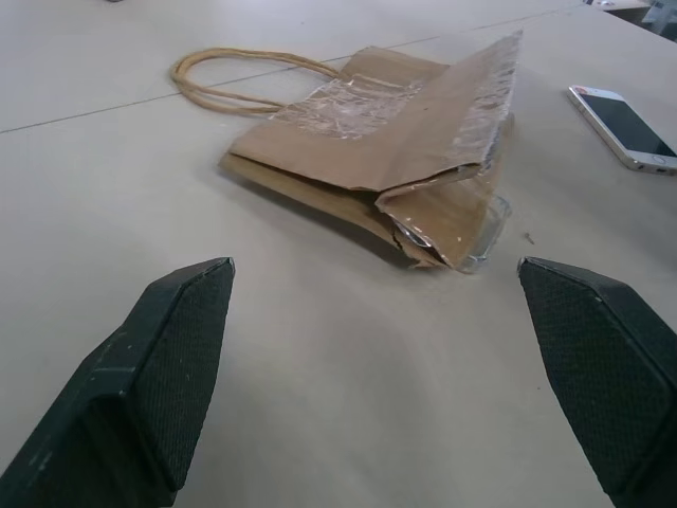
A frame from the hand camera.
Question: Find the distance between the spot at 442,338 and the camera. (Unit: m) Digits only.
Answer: 0.171

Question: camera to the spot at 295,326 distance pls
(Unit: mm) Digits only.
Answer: 162

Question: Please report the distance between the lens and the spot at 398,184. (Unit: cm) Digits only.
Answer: 17.9

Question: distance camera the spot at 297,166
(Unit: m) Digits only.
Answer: 0.209

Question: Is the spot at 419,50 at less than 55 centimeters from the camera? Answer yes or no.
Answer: yes

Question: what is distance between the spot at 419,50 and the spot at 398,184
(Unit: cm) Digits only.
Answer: 28.7

